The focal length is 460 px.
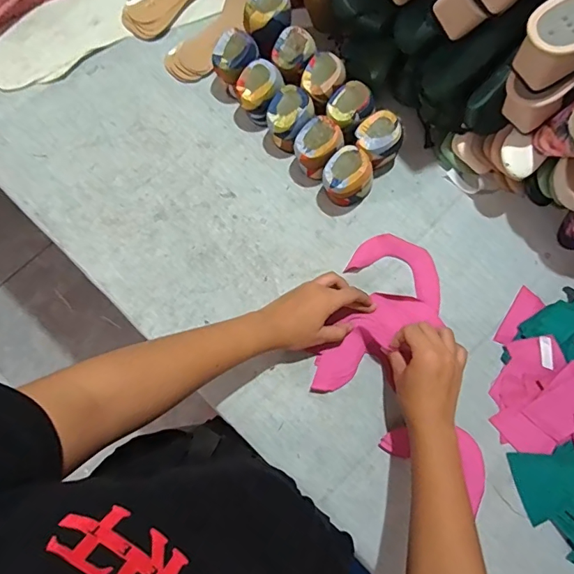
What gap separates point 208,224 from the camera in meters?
0.594

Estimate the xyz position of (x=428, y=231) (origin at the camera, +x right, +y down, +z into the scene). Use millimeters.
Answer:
(186, -73, 595)

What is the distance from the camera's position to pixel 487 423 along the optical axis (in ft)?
1.773

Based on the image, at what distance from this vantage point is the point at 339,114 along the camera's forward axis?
0.565 meters

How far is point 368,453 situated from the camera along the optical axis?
1.738ft

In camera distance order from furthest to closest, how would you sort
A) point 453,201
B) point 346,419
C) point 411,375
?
point 453,201 > point 346,419 > point 411,375

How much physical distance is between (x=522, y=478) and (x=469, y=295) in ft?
0.732

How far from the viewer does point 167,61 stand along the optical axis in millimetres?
640

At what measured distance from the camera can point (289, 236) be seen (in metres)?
0.593

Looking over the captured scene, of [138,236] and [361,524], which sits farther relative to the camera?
[138,236]

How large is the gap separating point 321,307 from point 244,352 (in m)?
0.102

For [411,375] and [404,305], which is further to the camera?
[404,305]

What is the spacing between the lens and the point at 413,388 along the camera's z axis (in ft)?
1.504

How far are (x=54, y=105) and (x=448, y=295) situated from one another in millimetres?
573

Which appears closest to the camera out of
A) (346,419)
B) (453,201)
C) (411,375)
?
(411,375)

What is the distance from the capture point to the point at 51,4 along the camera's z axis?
65.2 centimetres

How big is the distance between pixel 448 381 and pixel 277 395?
0.646 ft

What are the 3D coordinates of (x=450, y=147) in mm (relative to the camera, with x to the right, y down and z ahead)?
(216, -184, 593)

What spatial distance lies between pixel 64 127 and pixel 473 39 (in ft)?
1.677

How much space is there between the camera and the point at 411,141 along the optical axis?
2.029ft

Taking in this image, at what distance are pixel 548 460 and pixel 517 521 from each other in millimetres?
78

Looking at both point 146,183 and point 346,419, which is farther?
point 146,183

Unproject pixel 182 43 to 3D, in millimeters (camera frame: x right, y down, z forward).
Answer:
(-145, -340, 650)
